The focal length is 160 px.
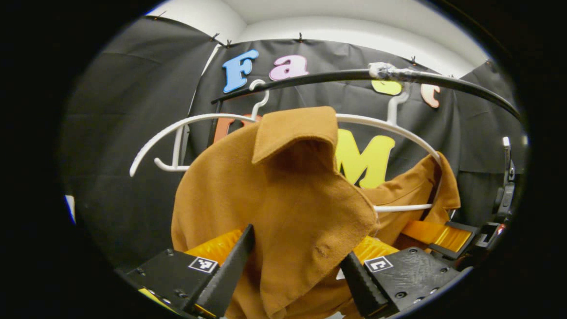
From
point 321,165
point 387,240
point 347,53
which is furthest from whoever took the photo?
point 347,53

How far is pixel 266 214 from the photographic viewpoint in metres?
0.105

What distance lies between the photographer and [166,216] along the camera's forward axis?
65.1 centimetres

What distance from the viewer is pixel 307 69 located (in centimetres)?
67.9

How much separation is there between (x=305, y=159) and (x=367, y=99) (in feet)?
2.268

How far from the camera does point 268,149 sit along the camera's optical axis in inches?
3.58

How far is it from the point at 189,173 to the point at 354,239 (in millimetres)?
128

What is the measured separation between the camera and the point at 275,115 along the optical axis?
108mm

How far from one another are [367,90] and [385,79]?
0.618 metres

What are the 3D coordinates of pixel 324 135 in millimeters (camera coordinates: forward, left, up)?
(77, -21, 14)

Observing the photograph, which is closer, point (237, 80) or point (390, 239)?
point (390, 239)

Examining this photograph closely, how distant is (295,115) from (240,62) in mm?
981

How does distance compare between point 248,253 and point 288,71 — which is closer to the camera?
point 248,253

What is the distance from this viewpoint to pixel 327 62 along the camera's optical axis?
2.136 ft

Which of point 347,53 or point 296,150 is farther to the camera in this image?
point 347,53

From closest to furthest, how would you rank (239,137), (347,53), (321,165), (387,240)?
1. (321,165)
2. (239,137)
3. (387,240)
4. (347,53)

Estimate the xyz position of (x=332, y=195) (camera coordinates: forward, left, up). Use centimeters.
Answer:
(8.0, -2.7, -2.2)

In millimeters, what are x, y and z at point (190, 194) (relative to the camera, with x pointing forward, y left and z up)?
(109, 77, -32)

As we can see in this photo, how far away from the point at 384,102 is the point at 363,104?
4.17 inches

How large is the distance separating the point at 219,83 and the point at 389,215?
40.44 inches

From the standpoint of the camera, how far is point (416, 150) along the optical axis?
1.686ft

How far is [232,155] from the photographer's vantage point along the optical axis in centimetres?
11.0

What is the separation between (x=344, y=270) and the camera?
0.238 ft
